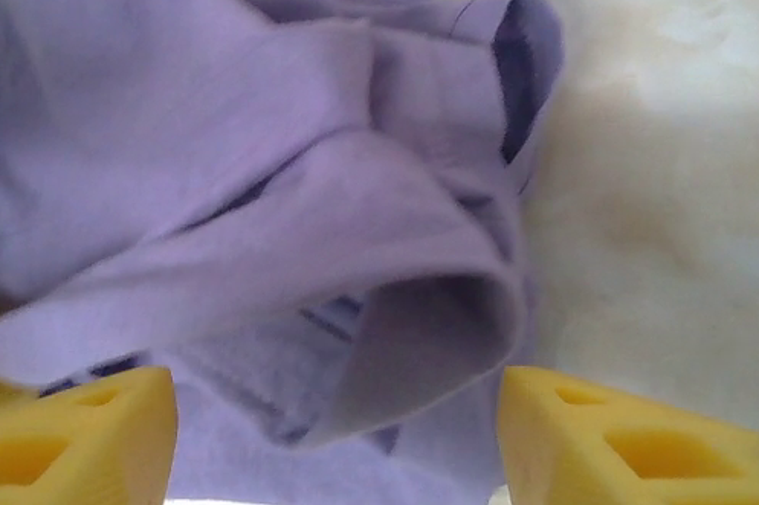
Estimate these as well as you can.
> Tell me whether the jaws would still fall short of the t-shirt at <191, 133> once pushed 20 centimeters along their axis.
No
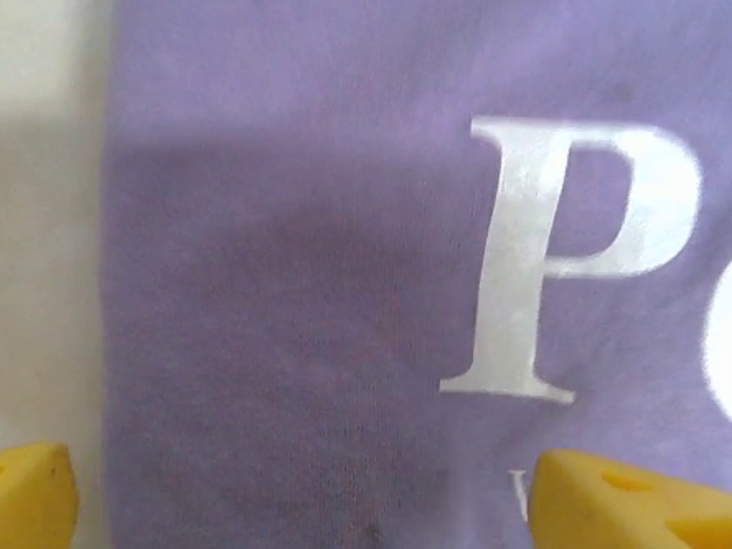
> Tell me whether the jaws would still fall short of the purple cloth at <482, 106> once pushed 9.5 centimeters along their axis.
No
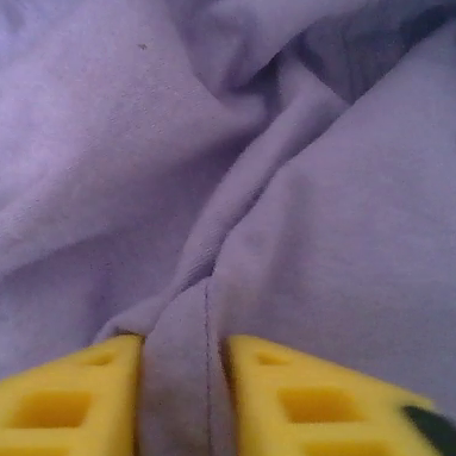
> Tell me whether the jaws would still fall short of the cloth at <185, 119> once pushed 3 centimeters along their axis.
Yes
